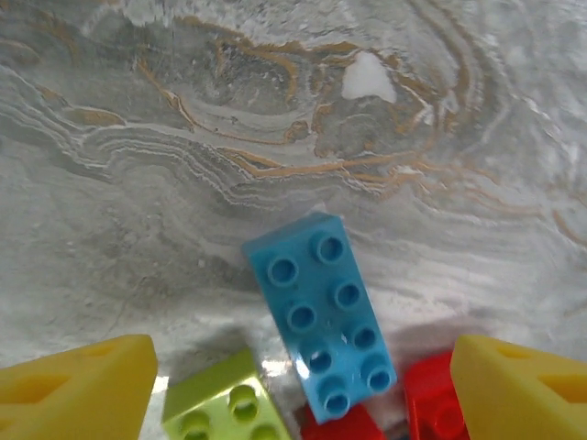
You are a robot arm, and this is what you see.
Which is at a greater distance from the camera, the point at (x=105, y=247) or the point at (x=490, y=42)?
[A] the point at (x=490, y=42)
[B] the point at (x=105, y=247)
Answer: [A]
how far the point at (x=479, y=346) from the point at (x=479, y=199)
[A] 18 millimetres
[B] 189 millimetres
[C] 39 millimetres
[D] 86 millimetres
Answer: [D]
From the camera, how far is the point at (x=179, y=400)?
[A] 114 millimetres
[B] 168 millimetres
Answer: [A]
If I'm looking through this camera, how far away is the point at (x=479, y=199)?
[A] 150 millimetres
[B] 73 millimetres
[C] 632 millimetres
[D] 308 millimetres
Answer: [A]
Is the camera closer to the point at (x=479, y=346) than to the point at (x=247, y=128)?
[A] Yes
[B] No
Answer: [A]
